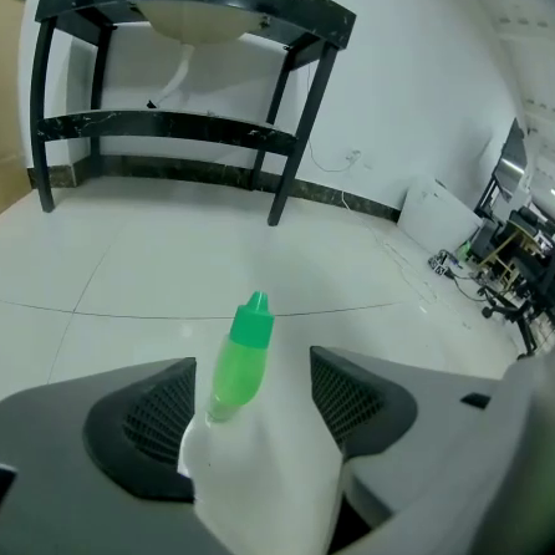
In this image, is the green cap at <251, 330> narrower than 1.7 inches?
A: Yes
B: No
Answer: A
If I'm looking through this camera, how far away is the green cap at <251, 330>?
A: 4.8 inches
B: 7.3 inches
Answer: A
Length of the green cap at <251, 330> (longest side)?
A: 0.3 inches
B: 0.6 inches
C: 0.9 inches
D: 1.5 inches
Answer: D
